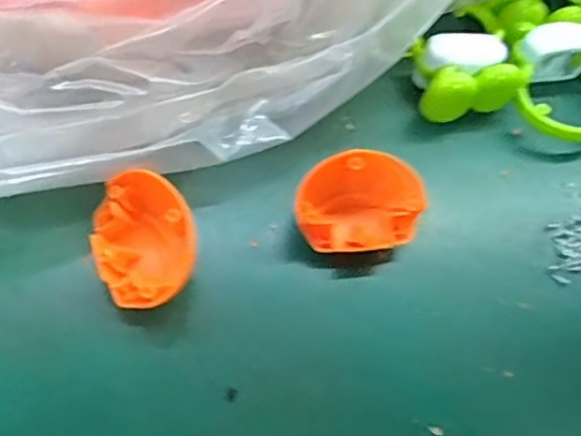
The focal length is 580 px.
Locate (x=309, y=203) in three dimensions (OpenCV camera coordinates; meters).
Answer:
(0.013, -0.011, 0.420)

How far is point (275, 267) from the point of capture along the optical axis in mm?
428

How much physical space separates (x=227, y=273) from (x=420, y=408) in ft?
0.51

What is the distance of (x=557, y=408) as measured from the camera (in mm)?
411

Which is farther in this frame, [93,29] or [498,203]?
[498,203]

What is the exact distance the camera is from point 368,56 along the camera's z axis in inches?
16.99

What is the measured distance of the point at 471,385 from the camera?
0.41 meters

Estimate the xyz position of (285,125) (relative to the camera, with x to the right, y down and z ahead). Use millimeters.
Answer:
(-4, -70, 434)

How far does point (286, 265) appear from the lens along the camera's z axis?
16.92 inches

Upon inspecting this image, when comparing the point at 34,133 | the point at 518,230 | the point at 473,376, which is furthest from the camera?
the point at 518,230

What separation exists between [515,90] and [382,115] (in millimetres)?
109

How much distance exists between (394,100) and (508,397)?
24.0 cm

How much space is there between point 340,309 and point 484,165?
0.17 meters

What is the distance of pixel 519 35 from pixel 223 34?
261 millimetres

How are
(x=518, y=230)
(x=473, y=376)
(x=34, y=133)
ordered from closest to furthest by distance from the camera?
(x=34, y=133) → (x=473, y=376) → (x=518, y=230)

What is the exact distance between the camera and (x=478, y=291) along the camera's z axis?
43.7cm

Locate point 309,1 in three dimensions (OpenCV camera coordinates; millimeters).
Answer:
(15, -166, 437)

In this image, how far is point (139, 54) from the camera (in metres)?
0.38

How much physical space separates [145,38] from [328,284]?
215 mm

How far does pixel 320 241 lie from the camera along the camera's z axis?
422 mm

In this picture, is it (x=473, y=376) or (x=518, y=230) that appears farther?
(x=518, y=230)

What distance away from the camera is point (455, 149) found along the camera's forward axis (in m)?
0.48

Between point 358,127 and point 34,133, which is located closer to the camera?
point 34,133
